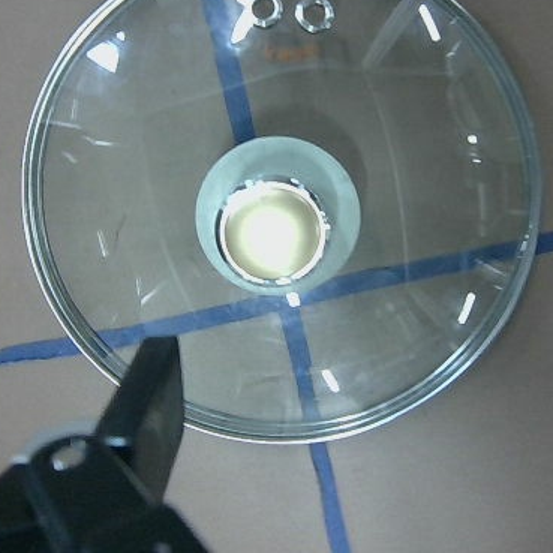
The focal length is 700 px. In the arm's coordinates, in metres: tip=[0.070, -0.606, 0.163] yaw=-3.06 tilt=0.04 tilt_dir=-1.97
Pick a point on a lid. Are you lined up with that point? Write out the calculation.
Lid: at (280, 170)
Where the gripper would land: (353, 222)
Error right in the image ≈ -0.030 m
Error up in the image ≈ 0.026 m
Image right, in the arm's axes = (cos(yaw), sin(yaw)) = (cos(-3.06), sin(-3.06)) = (-0.997, -0.082)
Image up, in the arm's axes = (-sin(yaw), cos(yaw)) = (0.082, -0.997)
Move = error right × image right + error up × image up = -0.030 × (-0.997, -0.082) + 0.026 × (0.082, -0.997) = (0.032, -0.023) m
New position = tip + move = (0.070, -0.606) + (0.032, -0.023) = (0.102, -0.629) m
Distance to move = √(0.032² + (-0.023)²) = 0.039 m
Lined up (within 0.02 m)? 0.039 ≥ 0.02, so no
